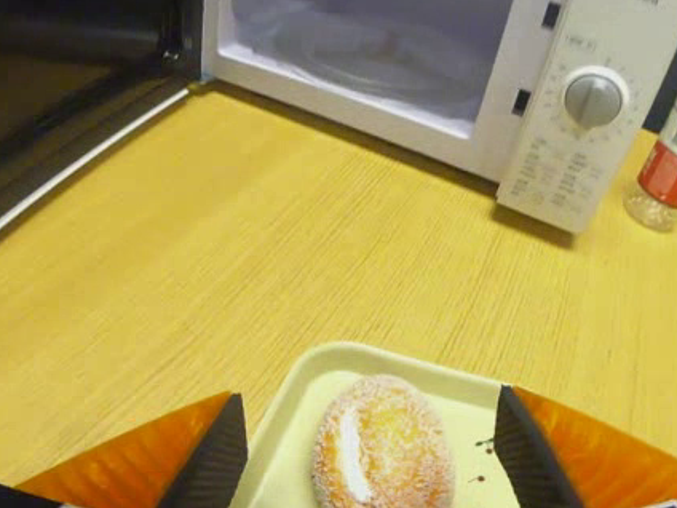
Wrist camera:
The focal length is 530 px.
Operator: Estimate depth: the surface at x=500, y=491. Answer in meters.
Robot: 0.223 meters.
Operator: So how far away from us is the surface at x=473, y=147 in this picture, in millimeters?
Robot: 389 millimeters.
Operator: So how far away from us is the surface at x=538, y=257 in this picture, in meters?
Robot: 0.366 meters.
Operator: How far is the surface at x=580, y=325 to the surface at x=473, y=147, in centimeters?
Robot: 17.8 centimeters.
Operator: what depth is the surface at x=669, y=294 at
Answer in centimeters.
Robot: 34.6 centimeters.
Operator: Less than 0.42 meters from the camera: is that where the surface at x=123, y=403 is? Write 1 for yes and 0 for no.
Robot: 1
